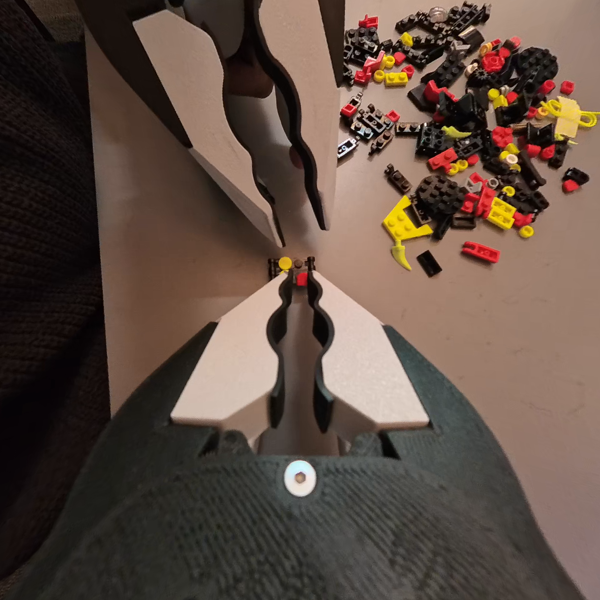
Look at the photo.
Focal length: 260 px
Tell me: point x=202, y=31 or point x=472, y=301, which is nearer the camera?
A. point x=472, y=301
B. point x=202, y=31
B
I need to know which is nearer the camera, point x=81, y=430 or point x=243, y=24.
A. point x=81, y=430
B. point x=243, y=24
B
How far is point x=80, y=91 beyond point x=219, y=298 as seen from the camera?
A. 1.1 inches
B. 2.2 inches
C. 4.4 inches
A
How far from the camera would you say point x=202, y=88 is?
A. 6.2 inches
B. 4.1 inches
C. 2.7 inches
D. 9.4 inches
B
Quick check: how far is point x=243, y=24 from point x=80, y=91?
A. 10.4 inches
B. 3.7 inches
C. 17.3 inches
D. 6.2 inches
D
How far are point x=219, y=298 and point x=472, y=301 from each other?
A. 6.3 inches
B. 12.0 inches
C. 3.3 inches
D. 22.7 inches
A
